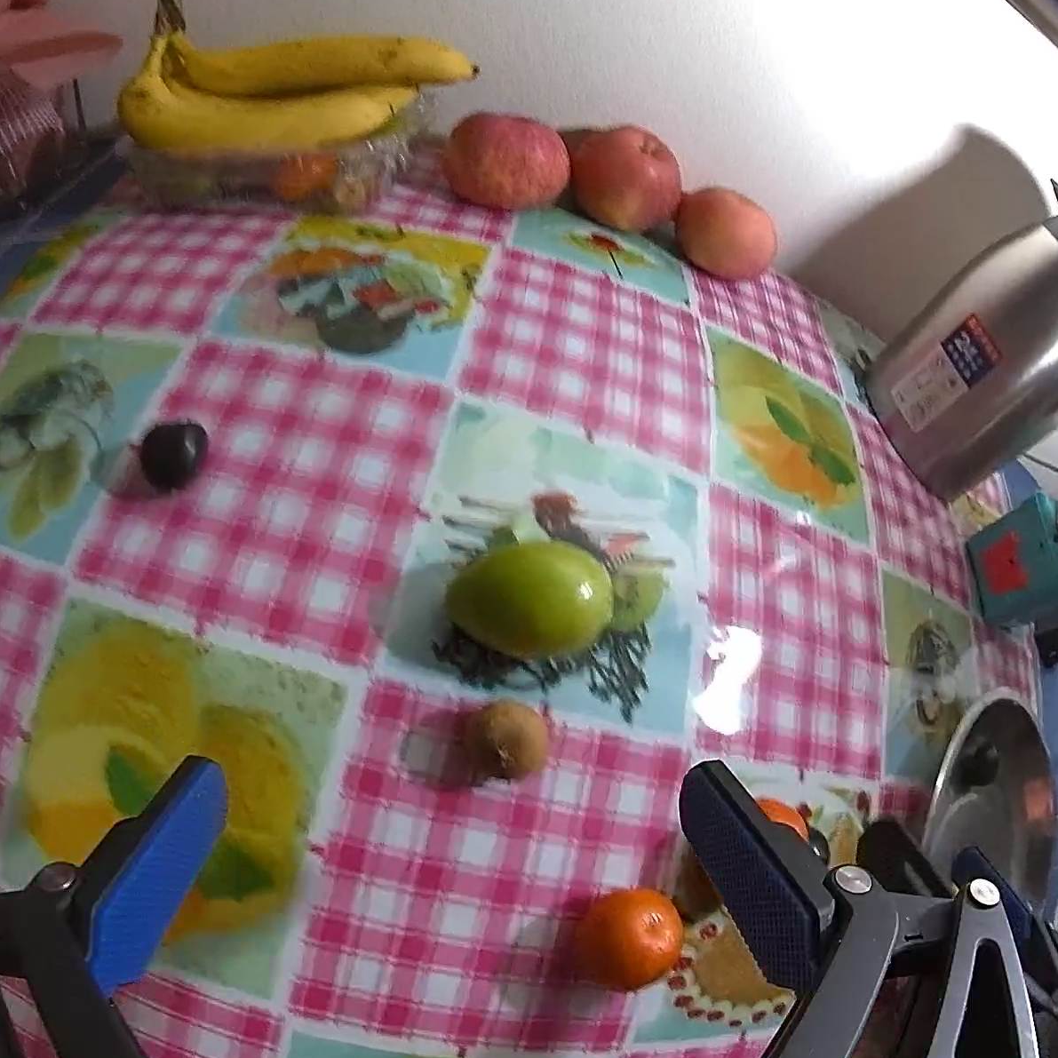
Please tell me how long the green fruit at x=530, y=602 is. Give it in mm. A rough figure will do. Format: JSON
Answer:
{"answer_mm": 54}
The small brown fruit at x=506, y=738 width in mm? A rough figure will do. Format: JSON
Answer:
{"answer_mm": 25}
Looking at the picture, what's the actual width of the green fruit at x=530, y=602 in mm? A rough figure will do. Format: JSON
Answer:
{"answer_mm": 36}
The green fruit at x=530, y=602 to the small brown fruit at x=506, y=738, how far in mm? A rough figure will do. Format: JSON
Answer:
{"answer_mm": 41}
depth of the green fruit at x=530, y=602
Give it in mm. A rough figure will do. Format: JSON
Answer:
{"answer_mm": 163}
